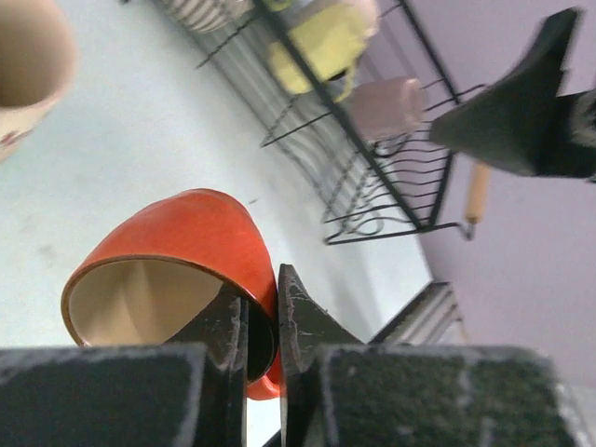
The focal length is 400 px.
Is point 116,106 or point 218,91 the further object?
point 218,91

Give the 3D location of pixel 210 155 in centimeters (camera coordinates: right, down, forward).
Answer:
(-10.1, -7.8, 45.9)

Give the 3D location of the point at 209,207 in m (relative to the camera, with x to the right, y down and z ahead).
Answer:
(-0.029, -0.005, 0.129)

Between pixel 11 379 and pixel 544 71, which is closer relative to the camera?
pixel 11 379

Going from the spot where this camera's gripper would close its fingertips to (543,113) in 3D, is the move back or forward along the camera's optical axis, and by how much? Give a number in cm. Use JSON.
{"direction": "forward", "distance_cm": 9.8}

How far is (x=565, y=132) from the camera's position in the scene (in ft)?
0.790

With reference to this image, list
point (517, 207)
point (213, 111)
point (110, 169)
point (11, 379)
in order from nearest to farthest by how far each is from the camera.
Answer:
point (11, 379) < point (110, 169) < point (213, 111) < point (517, 207)

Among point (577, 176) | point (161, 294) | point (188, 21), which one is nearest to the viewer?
point (161, 294)

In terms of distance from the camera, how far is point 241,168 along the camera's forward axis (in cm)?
48.8

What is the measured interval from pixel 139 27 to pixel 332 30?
0.732 ft

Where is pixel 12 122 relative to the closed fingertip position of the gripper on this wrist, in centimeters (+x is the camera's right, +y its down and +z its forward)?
(-14.6, -7.4, 6.0)

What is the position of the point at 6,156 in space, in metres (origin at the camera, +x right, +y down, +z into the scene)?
(-0.211, -0.048, 0.275)

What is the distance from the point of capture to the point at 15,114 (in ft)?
0.653

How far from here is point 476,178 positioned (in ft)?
1.655

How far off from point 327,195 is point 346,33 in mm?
217

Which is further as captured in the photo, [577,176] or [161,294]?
[577,176]

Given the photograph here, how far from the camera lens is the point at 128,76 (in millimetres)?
404

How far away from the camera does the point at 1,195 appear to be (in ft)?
0.980

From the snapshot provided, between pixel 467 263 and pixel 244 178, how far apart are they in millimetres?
505

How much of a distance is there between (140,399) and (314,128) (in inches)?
23.24

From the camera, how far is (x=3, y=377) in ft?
0.103

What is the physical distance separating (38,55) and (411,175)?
25.89 inches

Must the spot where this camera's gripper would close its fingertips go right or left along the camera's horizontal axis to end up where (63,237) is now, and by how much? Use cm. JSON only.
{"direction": "left", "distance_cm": 18.7}

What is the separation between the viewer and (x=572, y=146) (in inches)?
9.25

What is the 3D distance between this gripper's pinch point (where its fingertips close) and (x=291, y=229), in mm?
379

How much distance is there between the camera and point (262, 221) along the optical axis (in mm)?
495

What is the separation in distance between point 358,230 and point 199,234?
1.754 ft
